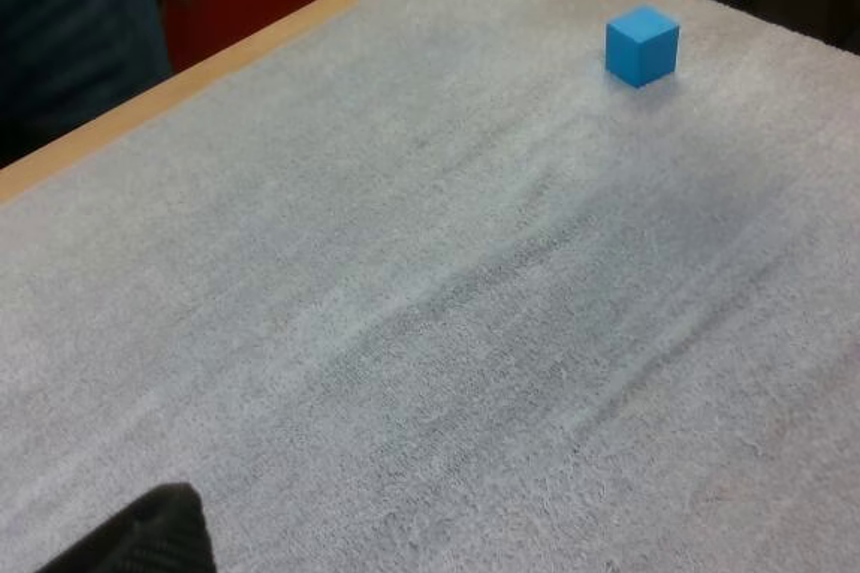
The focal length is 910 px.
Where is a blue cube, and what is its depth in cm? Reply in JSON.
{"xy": [643, 36], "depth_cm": 68.0}
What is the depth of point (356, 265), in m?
0.593
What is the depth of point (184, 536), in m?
0.091
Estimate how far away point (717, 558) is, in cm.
43.7
